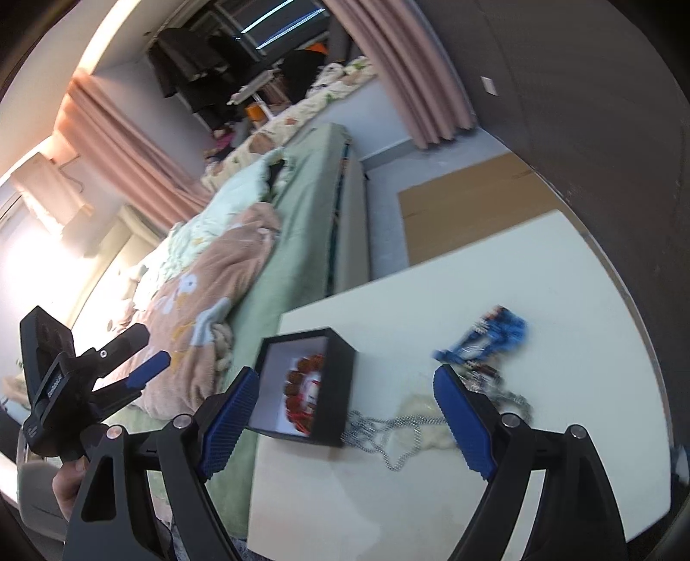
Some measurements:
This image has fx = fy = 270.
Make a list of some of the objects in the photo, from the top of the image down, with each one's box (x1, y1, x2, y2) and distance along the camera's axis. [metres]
- green bed: [108, 124, 357, 538]; 0.539 m
- brown cardboard sheet: [398, 153, 584, 265]; 1.031 m
- black box: [248, 328, 356, 447]; 0.318 m
- silver chain necklace: [342, 410, 447, 472]; 0.241 m

